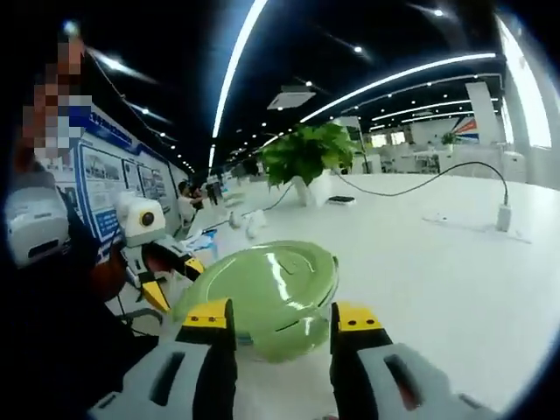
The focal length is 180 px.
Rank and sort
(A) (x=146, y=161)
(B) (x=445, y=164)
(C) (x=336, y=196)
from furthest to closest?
(A) (x=146, y=161) → (B) (x=445, y=164) → (C) (x=336, y=196)

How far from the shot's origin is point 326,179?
28.04 inches

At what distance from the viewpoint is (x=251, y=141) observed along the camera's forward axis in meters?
5.588

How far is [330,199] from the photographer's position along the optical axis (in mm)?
707

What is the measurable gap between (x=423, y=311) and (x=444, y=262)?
0.110 meters

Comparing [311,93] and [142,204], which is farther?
[311,93]

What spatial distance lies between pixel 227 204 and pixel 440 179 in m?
1.286

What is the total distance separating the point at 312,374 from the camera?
0.404 ft

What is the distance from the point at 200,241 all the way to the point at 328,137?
1.624ft

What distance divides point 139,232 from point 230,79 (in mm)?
3097

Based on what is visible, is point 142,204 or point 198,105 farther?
point 198,105

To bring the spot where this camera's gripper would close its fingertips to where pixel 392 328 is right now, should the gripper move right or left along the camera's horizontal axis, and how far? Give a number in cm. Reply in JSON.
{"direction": "right", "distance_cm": 9.6}

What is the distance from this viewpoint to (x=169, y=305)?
0.163m

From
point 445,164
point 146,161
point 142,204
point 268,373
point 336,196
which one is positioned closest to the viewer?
point 268,373

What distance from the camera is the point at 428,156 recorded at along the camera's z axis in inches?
111.00

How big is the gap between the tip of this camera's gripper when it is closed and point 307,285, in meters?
0.037

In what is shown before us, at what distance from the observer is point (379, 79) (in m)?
2.987

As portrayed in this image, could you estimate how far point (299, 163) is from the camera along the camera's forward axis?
60.6cm

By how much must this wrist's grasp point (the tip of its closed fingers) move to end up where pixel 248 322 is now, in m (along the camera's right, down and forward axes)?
(-0.046, 0.030, 0.000)

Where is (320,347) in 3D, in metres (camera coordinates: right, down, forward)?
(0.031, 0.137, 0.154)

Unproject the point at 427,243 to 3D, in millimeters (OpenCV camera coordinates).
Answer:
(251, 52, 271)

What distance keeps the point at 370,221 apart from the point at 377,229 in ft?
0.185

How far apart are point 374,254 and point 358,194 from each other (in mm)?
494

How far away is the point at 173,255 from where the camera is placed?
0.244 meters

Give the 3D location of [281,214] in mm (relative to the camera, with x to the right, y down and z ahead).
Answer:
(-37, -1, 718)

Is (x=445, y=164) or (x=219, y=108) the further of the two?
(x=219, y=108)

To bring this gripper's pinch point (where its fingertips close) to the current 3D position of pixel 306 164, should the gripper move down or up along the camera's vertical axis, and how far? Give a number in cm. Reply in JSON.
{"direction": "up", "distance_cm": 22.7}
